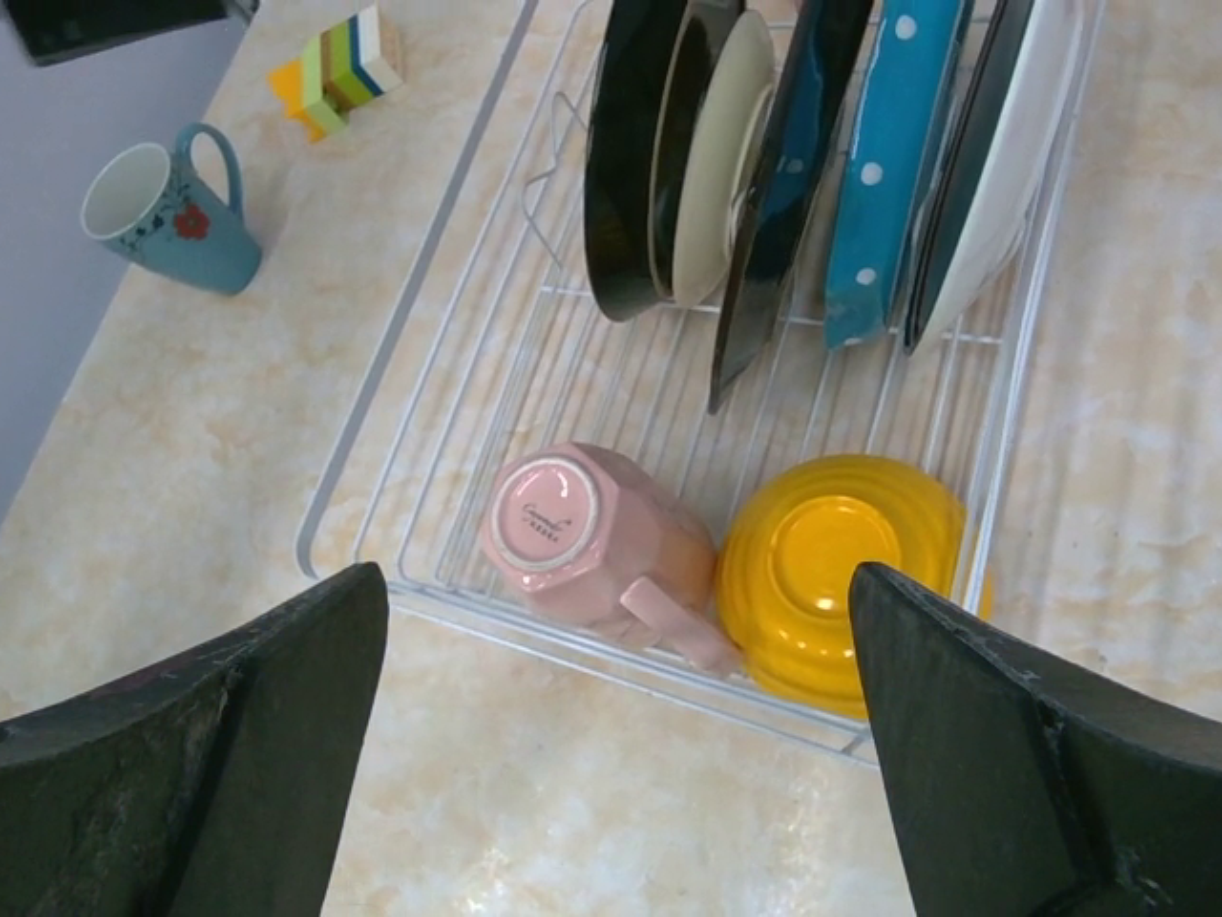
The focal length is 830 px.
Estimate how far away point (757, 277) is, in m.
0.297
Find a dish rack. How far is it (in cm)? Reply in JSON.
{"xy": [506, 373], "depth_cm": 53.7}
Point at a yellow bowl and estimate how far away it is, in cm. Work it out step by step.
Location: (850, 511)
Endpoints: (756, 682), (904, 465)
Apparent size = √((904 - 756)² + (682 - 465)²) = 263 px
Physical size ≈ 11.9 cm
Depth = focal length × physical size / apparent size = 830 × 11.9 / 263 = 37.6 cm
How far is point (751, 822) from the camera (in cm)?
39.2
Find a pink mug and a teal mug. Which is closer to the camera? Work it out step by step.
Pink mug: at (596, 543), depth ≈ 32.2 cm
Teal mug: at (159, 218), depth ≈ 57.2 cm
Compare the depths: 32.2 < 57.2
Answer: pink mug
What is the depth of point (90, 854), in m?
0.066
